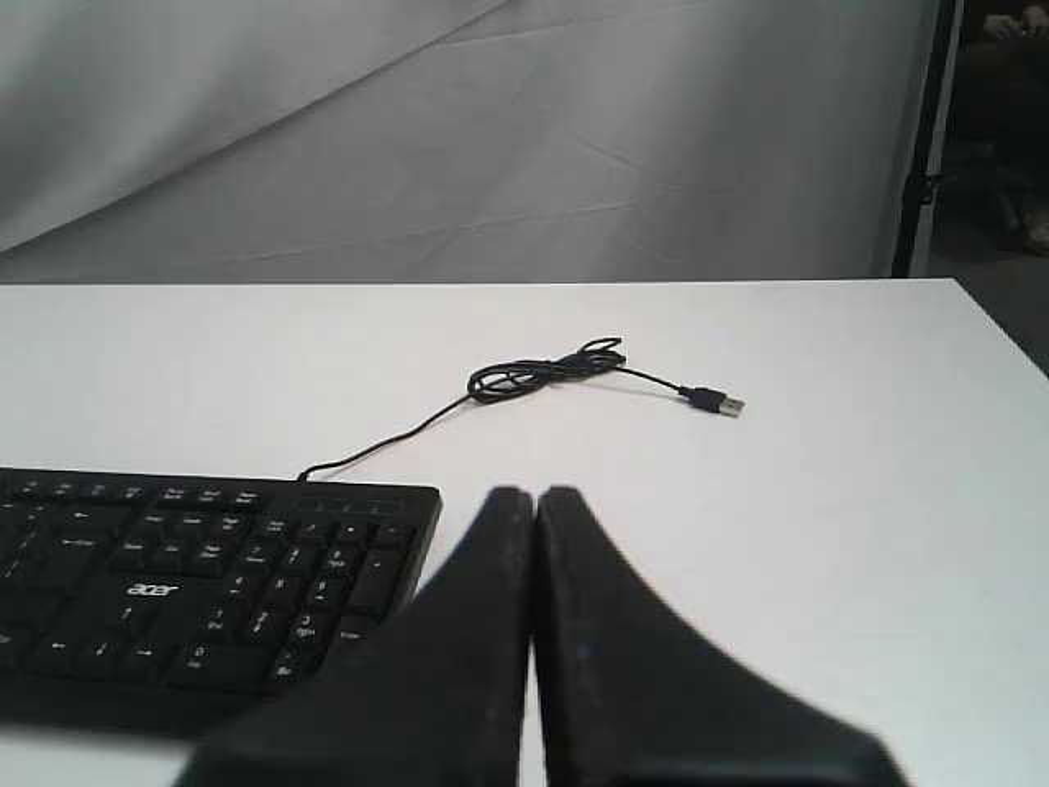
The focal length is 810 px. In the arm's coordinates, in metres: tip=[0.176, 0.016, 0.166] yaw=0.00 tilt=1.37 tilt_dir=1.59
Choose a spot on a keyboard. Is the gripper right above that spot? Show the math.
Keyboard: pixel (169, 599)
Going straight down, the gripper lands: below the picture
Offset right in the picture ≈ -0.162 m
Offset up in the picture ≈ 0.162 m
Picture right, in the arm's axes = (cos(yaw), sin(yaw)) = (cos(0.00), sin(0.00)) = (1.000, 0.000)
Picture up, in the arm's axes = (-sin(yaw), cos(yaw)) = (0.000, 1.000)
Move = offset right · picture right + offset up · picture up = -0.162 · (1.000, 0.000) + 0.162 · (0.000, 1.000) = (-0.162, 0.162) m
New position = tip + move = (0.176, 0.016) + (-0.162, 0.162) = (0.014, 0.178) m
Distance to move = √((-0.162)² + 0.162²) = 0.229 m
Lined up (within 0.02 m)? 0.229 ≥ 0.02, so no
